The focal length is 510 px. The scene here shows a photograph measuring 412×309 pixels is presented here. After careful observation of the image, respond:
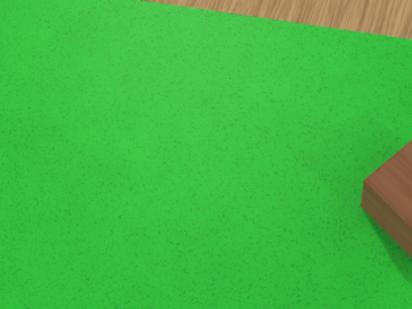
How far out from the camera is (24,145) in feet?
1.22

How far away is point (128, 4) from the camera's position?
15.62 inches

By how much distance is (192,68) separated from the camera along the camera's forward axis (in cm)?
36.1

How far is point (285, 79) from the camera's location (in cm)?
34.1

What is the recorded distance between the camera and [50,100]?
0.38 metres

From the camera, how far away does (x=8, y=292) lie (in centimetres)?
33.2

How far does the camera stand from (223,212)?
316mm
